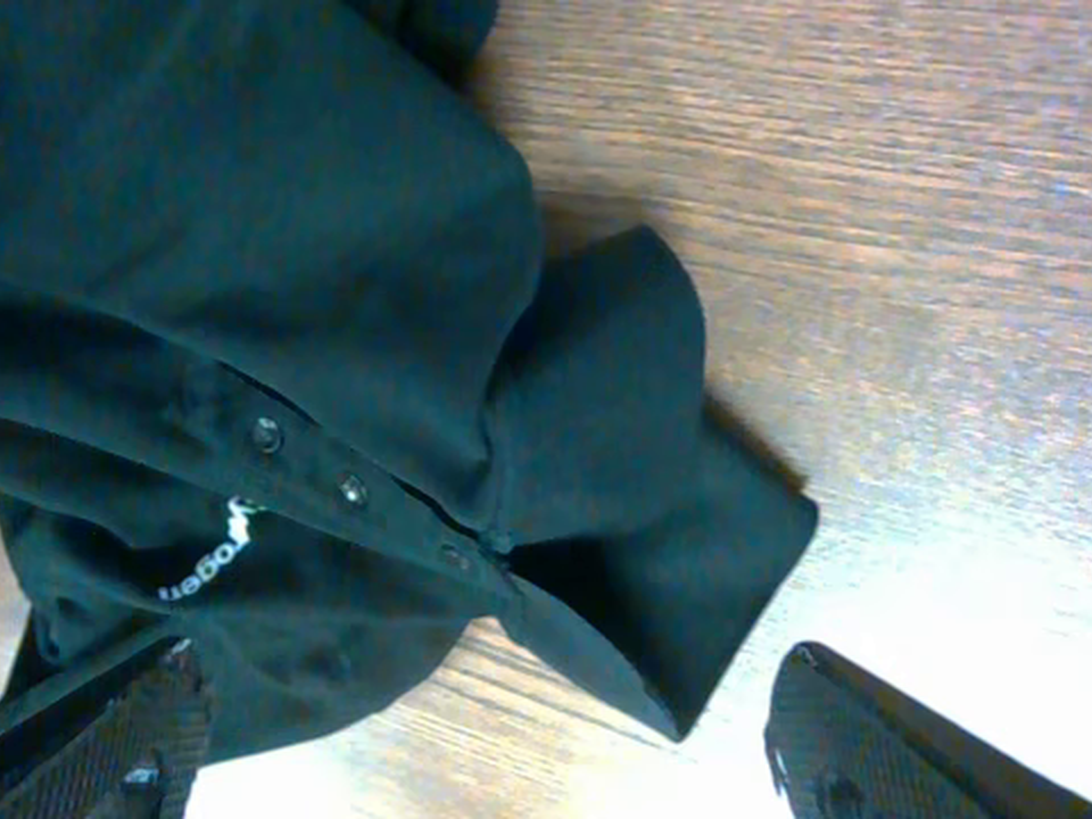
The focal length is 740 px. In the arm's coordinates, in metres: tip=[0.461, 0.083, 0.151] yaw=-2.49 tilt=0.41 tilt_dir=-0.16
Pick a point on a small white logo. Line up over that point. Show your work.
Small white logo: pixel (189, 583)
Where the gripper would land: (615, 476)
Gap right in the picture ≈ -0.139 m
Gap up in the picture ≈ -0.046 m
Picture right, in the arm's axes = (cos(yaw), sin(yaw)) = (cos(-2.49), sin(-2.49)) = (-0.795, -0.606)
Picture up, in the arm's axes = (-sin(yaw), cos(yaw)) = (0.606, -0.795)
Move = gap right × picture right + gap up × picture up = -0.139 × (-0.795, -0.606) + (-0.046) × (0.606, -0.795) = (0.083, 0.121) m
New position = tip + move = (0.461, 0.083) + (0.083, 0.121) = (0.544, 0.204) m
Distance to move = √(0.083² + 0.121²) = 0.147 m
Lined up already (within 0.02 m)? 0.147 ≥ 0.02, so no
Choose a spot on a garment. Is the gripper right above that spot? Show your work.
Garment: pixel (169, 292)
Where the gripper would land: (615, 476)
Gap right in the picture ≈ -0.115 m
Gap up in the picture ≈ 0.051 m
Picture right, in the arm's axes = (cos(yaw), sin(yaw)) = (cos(-2.49), sin(-2.49)) = (-0.795, -0.606)
Picture up, in the arm's axes = (-sin(yaw), cos(yaw)) = (0.606, -0.795)
Move = gap right × picture right + gap up × picture up = -0.115 × (-0.795, -0.606) + 0.051 × (0.606, -0.795) = (0.122, 0.029) m
New position = tip + move = (0.461, 0.083) + (0.122, 0.029) = (0.583, 0.112) m
Distance to move = √(0.122² + 0.029²) = 0.125 m
Lined up (within 0.02 m)? 0.125 ≥ 0.02, so no
